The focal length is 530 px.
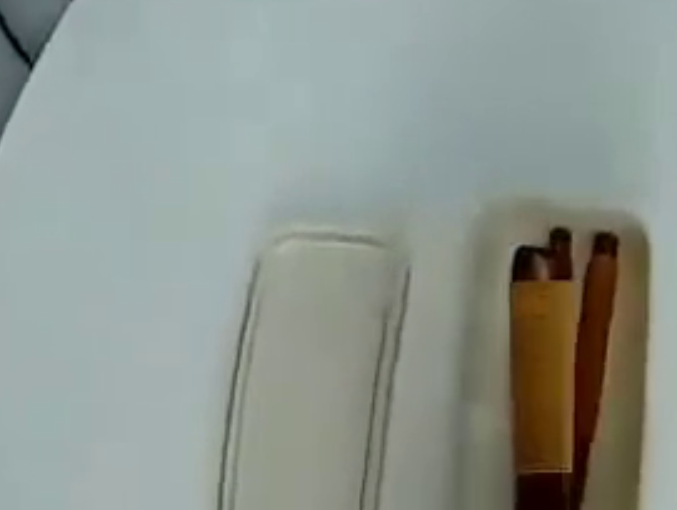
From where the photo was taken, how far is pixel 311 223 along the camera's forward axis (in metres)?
0.189

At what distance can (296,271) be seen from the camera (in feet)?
0.604

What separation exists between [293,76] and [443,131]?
75mm

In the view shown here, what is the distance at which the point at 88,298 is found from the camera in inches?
8.44

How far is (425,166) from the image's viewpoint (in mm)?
184

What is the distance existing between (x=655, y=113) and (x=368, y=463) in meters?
0.160

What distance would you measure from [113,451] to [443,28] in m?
0.211

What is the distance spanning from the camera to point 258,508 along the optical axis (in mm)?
159

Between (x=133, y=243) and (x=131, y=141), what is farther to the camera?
(x=131, y=141)

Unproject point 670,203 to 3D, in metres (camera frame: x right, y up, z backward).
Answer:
(0.109, 0.021, -0.153)

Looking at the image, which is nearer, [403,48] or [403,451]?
[403,451]

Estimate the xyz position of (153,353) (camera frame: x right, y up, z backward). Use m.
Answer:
(-0.073, -0.033, -0.193)

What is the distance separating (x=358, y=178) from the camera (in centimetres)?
19.0

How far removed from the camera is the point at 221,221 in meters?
0.203

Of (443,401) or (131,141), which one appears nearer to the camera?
(443,401)

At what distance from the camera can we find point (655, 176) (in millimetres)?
158

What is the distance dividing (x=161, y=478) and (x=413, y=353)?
0.104 metres
